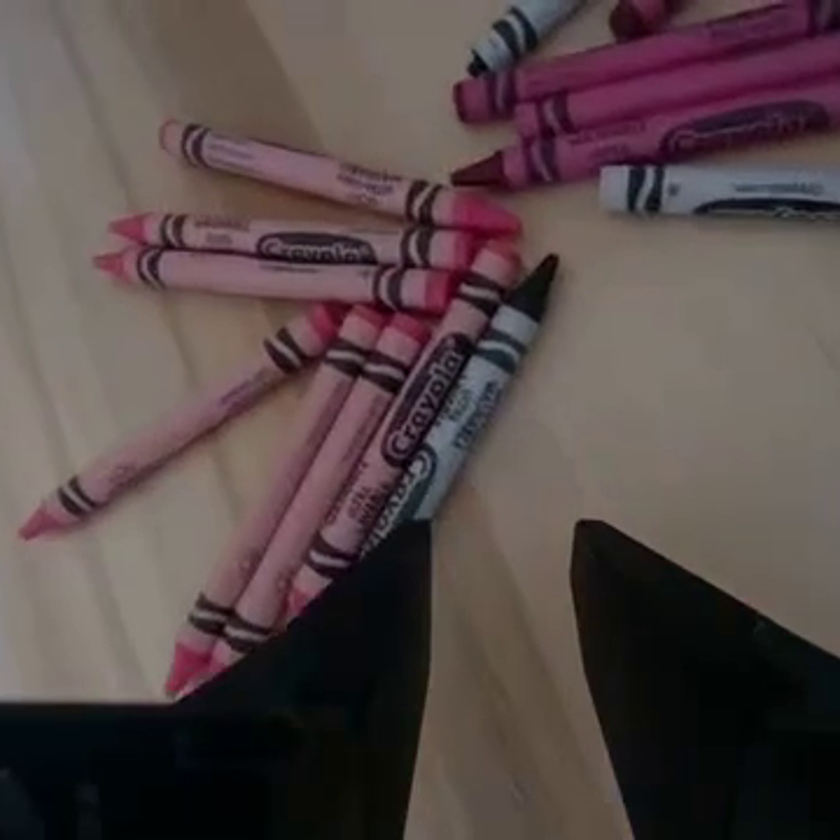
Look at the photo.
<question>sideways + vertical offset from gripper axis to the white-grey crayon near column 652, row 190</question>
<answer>right by 0.029 m; up by 0.049 m</answer>
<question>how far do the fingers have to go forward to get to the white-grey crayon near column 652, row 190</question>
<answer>0.052 m</answer>
